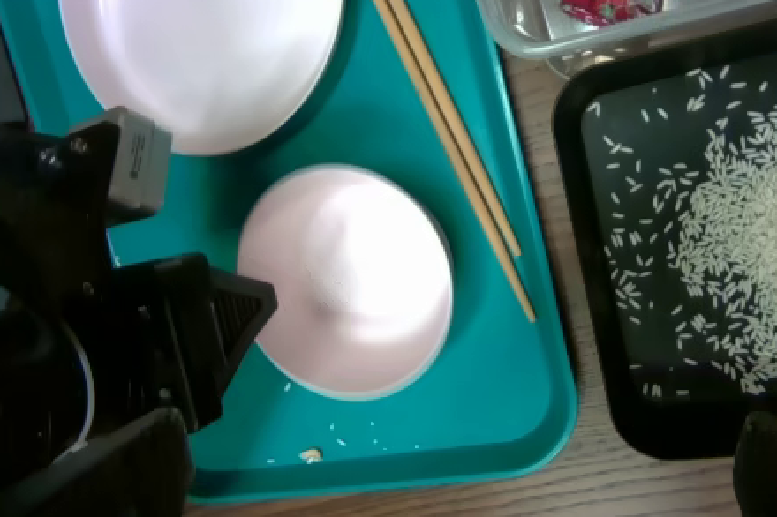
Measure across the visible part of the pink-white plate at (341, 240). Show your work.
Physical span ≈ 13.1 cm
Edge pixels: (345, 166), (345, 397)
Span in the image = 397 - 166 = 231 px
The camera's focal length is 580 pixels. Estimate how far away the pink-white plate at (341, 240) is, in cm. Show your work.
Depth = focal length * physical span / span in the image = 580 * 13.1 / 231 = 32.9 cm
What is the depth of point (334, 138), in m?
0.33
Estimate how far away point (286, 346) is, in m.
0.34
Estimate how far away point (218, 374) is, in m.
0.22
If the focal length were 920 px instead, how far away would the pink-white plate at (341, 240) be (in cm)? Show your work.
Depth = focal length * physical span / span in the image = 920 * 13.1 / 231 = 52.2 cm
